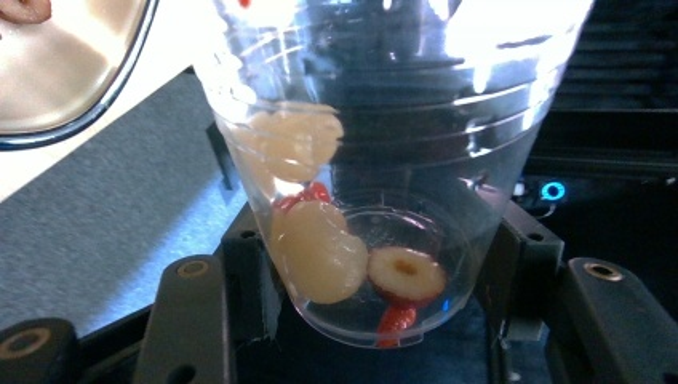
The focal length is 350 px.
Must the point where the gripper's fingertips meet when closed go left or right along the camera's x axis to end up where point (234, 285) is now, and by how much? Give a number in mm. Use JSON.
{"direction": "left", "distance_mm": 31}

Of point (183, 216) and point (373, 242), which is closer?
point (373, 242)

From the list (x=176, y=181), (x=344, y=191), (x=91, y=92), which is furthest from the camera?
(x=176, y=181)

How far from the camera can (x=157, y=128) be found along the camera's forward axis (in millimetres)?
1079

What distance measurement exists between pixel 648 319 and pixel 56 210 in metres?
1.039

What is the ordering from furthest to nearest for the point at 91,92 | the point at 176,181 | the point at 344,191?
1. the point at 176,181
2. the point at 91,92
3. the point at 344,191

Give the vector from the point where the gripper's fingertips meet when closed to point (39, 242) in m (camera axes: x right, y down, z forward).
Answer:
(-0.686, 0.104, 0.668)

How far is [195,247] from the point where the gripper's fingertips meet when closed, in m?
1.286

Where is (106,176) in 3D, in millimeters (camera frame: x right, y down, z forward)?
(-623, -44, 928)

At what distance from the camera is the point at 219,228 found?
1.397 meters

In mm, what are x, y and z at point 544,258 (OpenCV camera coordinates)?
(44, 14, 73)

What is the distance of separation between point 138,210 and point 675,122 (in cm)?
239.3

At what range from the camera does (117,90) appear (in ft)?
0.364

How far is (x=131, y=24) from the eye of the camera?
11.5cm

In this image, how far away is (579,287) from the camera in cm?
6.4

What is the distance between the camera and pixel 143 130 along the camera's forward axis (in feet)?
3.375

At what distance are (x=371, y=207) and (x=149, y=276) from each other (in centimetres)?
120.2

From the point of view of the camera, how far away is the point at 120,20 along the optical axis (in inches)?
4.41

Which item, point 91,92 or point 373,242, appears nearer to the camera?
point 373,242

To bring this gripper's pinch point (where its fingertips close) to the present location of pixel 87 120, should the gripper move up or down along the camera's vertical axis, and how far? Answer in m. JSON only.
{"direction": "up", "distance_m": 0.030}

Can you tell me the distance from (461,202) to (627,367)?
0.033m

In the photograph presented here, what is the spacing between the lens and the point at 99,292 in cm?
92.6

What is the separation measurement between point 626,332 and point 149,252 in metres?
1.212

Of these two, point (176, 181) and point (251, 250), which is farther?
point (176, 181)

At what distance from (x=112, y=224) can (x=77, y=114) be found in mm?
1016

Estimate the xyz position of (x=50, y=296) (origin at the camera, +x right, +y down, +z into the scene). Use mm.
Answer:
(-676, 244, 810)

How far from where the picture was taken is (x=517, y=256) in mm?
74
